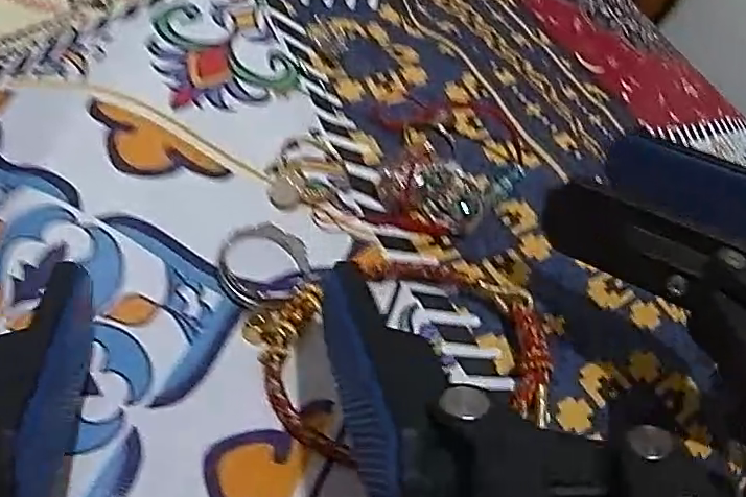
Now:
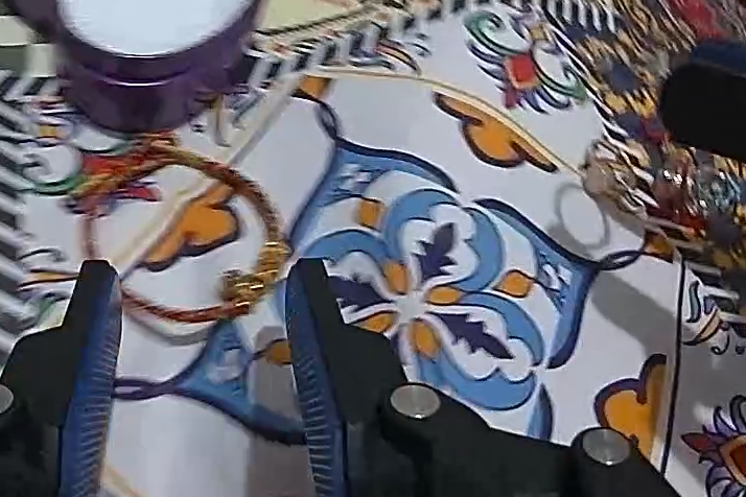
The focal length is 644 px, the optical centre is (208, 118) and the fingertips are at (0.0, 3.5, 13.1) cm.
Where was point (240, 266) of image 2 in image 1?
out of view
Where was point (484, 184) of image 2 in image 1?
[120, 197]
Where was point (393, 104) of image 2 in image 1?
[51, 115]
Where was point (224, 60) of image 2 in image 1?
out of view
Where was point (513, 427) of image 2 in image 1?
[78, 473]
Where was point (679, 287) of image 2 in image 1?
[387, 313]
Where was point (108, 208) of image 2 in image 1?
out of view
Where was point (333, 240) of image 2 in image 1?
out of view
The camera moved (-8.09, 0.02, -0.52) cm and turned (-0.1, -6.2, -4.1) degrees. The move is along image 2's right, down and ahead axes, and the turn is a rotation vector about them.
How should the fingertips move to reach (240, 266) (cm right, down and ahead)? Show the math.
Match in image 1: out of view, so can't triangulate
Depth: about 16.3 cm
Right of the camera = (x - centre x) * depth / focal length = (240 - 208) * 16.3 / 644 = 0.8 cm
Down from the camera = (y - centre y) * depth / focal length = (266 - 118) * 16.3 / 644 = 3.7 cm
From the fingertips = (right, down, depth) - fingertips = (0.8, 3.7, 16.3) - (0.0, 3.5, 13.1) = (0.8, 0.2, 3.2) cm
Between the fingers? no
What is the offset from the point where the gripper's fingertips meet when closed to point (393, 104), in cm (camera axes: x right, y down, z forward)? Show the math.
Match in image 1: (51, 115)
Lens distortion: small
Without the rotation = (51, 115) rotated by (0.1, 6.2, 4.1) degrees = (124, 105)
Disparity in x = 124 - 393 = -269 px
Pixels from centre = 124 - 208 = -84 px
Depth = (focal length * move right - pixels from centre * move ahead) / disparity = (644 * (-8.09) - (-84) * (-0.52)) / (-269) = (-5209.96 - 43.68) / (-269) = -5253.64 / (-269) = 19.5 cm
Right of the camera: about 5.8 cm
Down from the camera: about -0.4 cm
From the fingertips = (right, down, depth) - fingertips = (5.8, -0.4, 19.5) - (0.0, 3.5, 13.1) = (5.8, -3.9, 6.4) cm
Between the fingers? no
